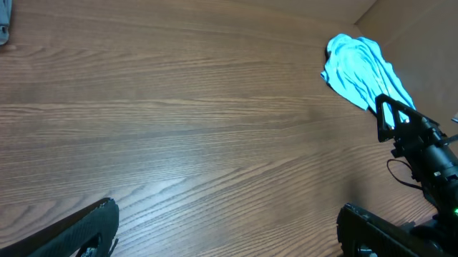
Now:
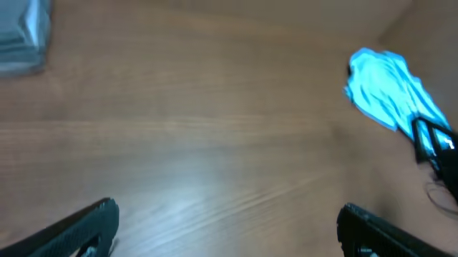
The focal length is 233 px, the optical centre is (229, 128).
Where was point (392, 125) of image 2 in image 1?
[364, 108]
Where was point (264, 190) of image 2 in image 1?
[242, 170]
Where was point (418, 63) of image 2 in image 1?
[390, 48]
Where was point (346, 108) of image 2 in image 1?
[322, 92]
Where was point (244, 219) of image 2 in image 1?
[223, 197]
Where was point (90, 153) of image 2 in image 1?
[65, 136]
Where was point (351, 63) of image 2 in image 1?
[329, 48]
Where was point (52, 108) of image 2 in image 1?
[21, 89]
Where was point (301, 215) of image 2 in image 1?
[277, 192]
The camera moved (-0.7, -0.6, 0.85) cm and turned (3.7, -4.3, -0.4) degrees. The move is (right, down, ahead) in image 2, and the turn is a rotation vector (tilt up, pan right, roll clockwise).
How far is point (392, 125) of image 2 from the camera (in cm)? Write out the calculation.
Match in image 1: (364, 108)
Lens distortion: small
With the camera's turn undone = (364, 108) rotated by (-3.7, 4.3, 0.4) degrees = (388, 124)
Disparity in x = 388 − 392 = -4 px, too small to triangulate
Estimated depth ≈ 66.6 cm
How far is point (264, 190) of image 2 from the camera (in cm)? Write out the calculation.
Match in image 1: (242, 170)
Lens distortion: small
With the camera's turn undone = (242, 170) rotated by (-3.7, 4.3, 0.4) degrees = (260, 186)
Disparity in x = 260 − 264 = -4 px, too small to triangulate
Estimated depth ≈ 42.8 cm
